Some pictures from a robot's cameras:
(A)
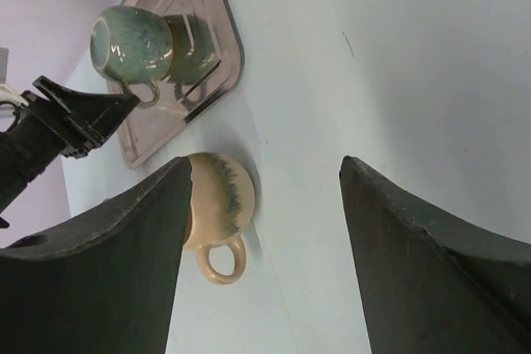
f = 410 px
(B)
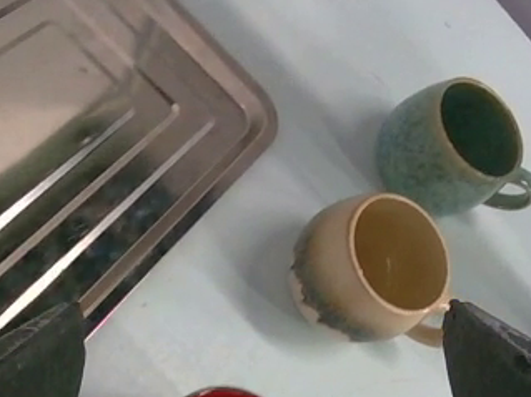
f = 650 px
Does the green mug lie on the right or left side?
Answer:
right
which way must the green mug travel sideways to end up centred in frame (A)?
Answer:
right
